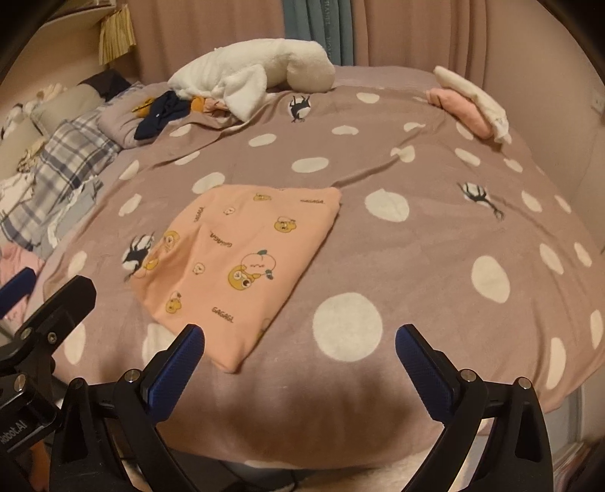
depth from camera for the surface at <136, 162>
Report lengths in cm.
46.2 cm
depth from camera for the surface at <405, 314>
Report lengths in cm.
21.0 cm
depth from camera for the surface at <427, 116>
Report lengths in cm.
48.7 cm
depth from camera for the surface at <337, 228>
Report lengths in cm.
28.8 cm
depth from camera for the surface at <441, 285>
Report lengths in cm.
22.3 cm
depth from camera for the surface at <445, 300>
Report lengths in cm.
21.1 cm
